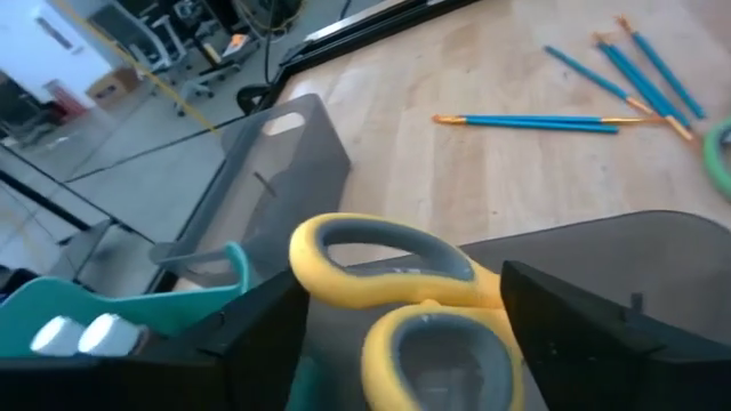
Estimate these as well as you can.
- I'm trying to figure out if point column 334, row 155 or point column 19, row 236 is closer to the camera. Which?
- point column 334, row 155
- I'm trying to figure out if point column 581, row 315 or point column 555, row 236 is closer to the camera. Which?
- point column 581, row 315
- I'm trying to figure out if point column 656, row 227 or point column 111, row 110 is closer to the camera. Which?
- point column 656, row 227
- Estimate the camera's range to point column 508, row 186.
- about 29.2 cm
